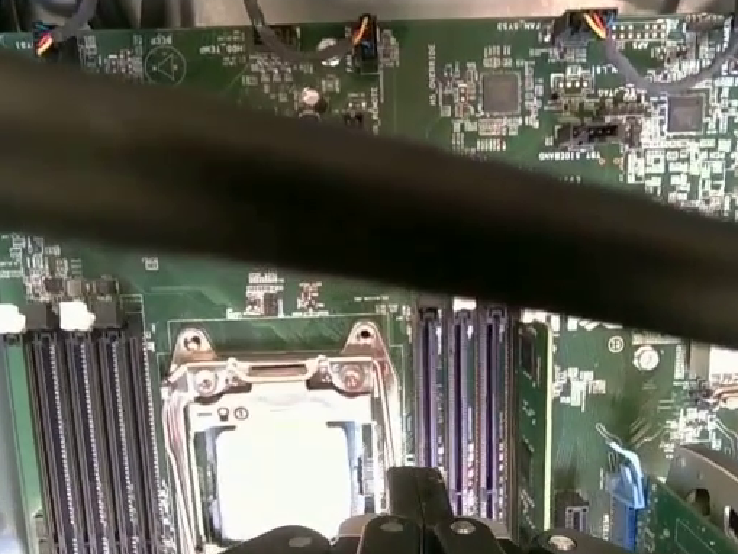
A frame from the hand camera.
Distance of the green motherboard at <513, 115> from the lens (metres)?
Roughly 0.179m.
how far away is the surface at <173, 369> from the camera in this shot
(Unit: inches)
Roughly 7.1in.
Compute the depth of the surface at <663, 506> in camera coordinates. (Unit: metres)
Roughly 0.166m.
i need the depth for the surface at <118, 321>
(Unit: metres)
Roughly 0.166m.
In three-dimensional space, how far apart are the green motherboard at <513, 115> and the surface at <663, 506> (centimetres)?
Roughly 12.6cm.
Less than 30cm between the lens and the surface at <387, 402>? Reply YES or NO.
YES.
